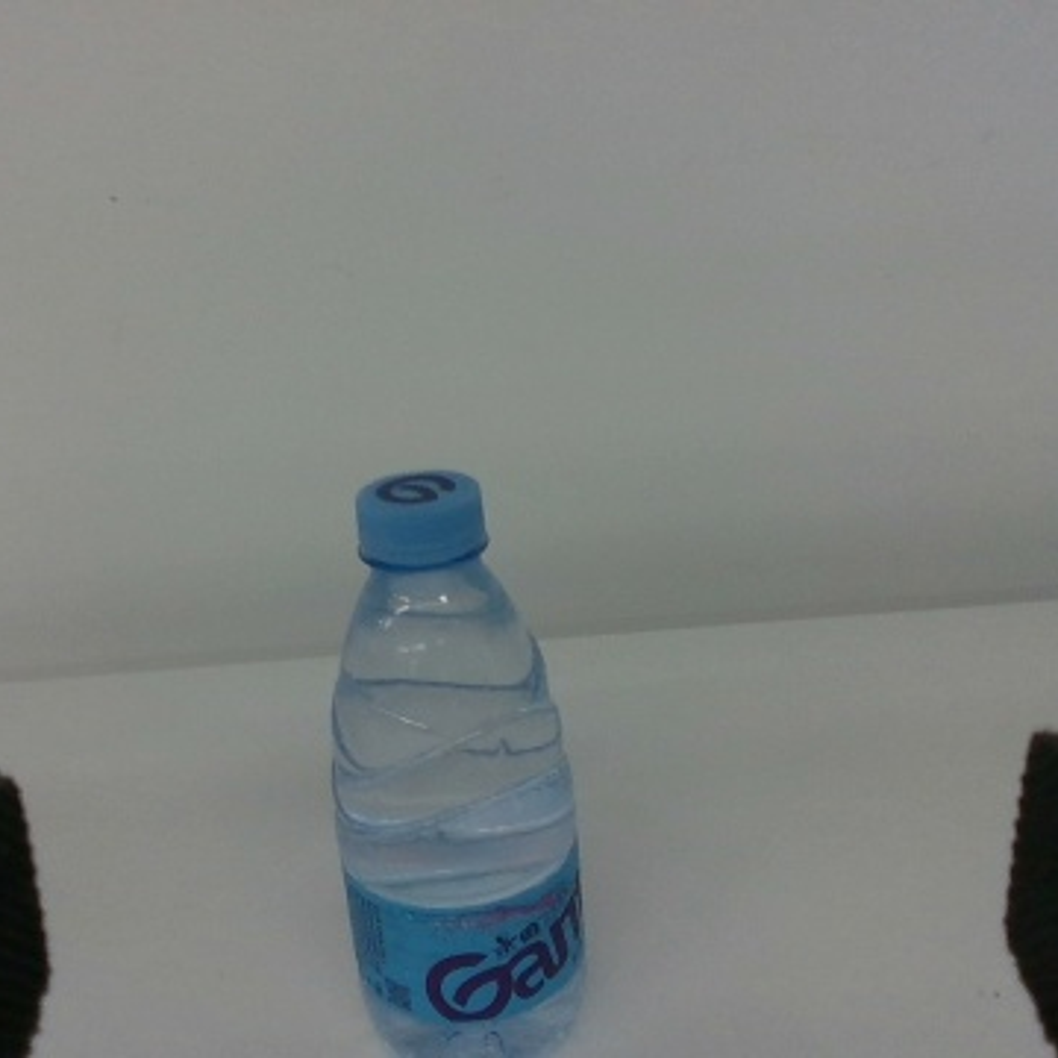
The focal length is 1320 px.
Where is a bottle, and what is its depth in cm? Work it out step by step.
Position in the image: (456, 809)
Endpoints: (332, 776), (566, 756)
Apparent size = √((566 - 332)² + (776 - 756)²) = 235 px
Physical size ≈ 5.9 cm
Distance from the camera = focal length · physical size / apparent size = 1320 · 5.9 / 235 = 33.1 cm
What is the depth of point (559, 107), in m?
0.562
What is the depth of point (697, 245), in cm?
58.6
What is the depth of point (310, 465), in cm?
62.0
